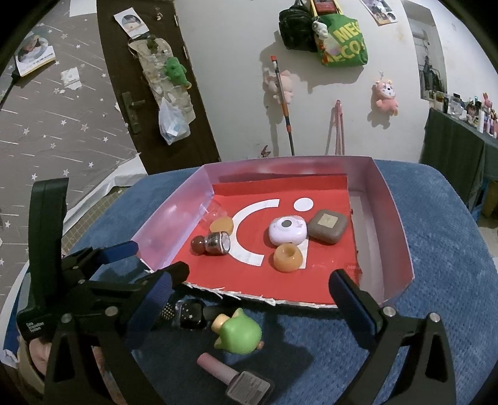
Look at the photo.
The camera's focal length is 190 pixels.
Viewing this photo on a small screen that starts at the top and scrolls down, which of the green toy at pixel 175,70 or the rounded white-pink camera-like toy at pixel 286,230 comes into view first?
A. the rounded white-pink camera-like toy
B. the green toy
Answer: B
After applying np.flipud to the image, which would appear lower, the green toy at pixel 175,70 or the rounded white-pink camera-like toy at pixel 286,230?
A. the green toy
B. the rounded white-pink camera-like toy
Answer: A
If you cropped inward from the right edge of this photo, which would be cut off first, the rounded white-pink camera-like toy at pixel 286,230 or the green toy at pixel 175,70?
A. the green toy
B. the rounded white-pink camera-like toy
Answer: B
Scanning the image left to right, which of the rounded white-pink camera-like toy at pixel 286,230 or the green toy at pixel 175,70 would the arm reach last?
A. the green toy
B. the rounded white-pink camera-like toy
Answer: B
